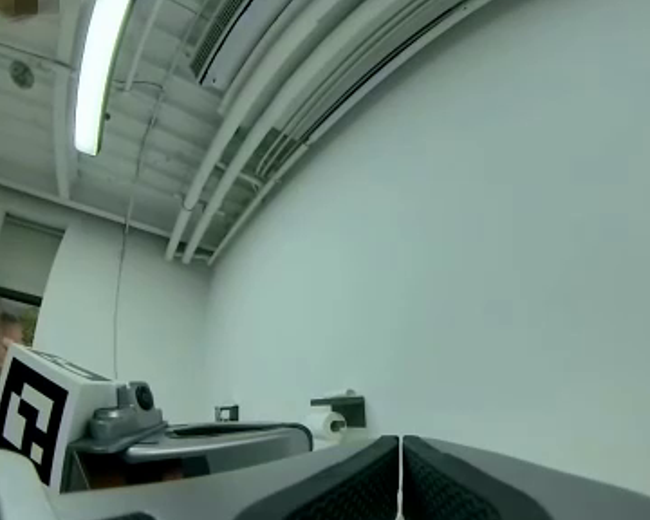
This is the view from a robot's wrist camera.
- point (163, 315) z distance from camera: 2.536m
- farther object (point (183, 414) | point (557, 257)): point (183, 414)
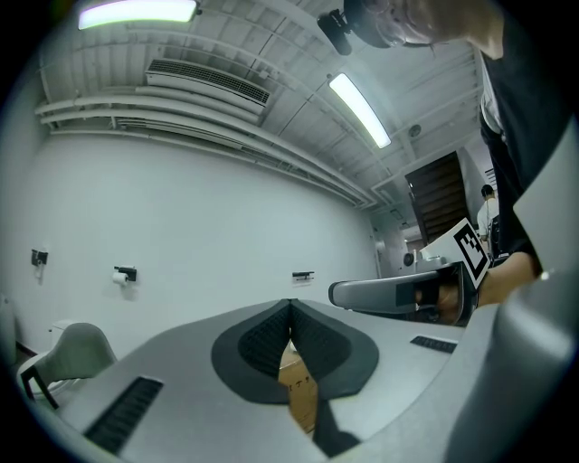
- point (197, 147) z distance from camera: 1.260m
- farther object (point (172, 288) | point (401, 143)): point (401, 143)
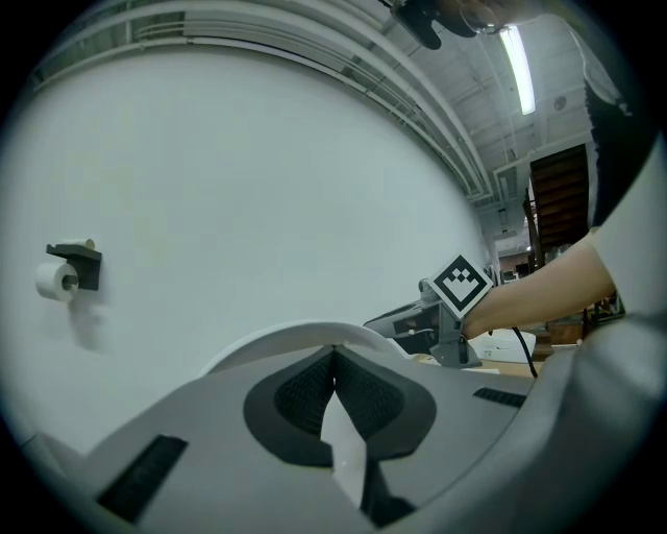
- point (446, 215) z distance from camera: 1.307m
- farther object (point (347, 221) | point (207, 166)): point (347, 221)
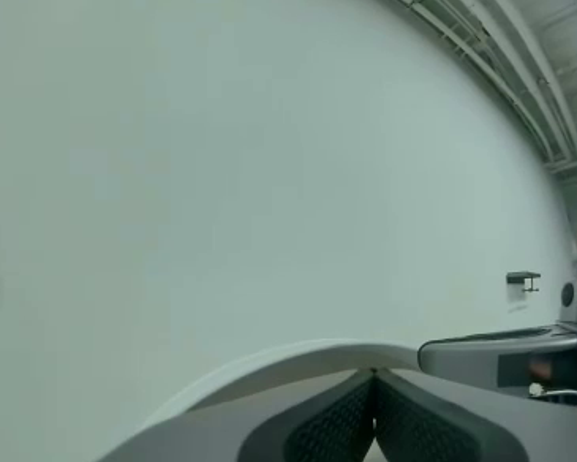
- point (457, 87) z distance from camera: 1.020m
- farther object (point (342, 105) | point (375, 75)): point (375, 75)
